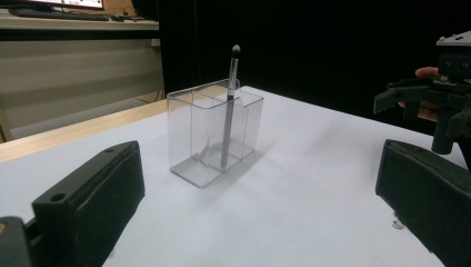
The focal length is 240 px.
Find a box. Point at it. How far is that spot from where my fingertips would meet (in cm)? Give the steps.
Where the fingertips would meet: pixel (256, 149), depth ≈ 11.4 cm
Box: pixel (214, 136), depth ≈ 26.3 cm
Forward = object depth - fingertip depth = 26.3 - 11.4 = 14.9 cm
Right of the fingertips ≈ -3.2 cm
Down from the fingertips ≈ -0.5 cm
Distance = sqrt(forward^2 + right^2 + down^2) = sqrt(14.9^2 + (-3.2)^2 + (-0.5)^2) = 15.2 cm
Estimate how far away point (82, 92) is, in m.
1.413
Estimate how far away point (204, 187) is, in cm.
28.6
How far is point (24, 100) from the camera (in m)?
1.193
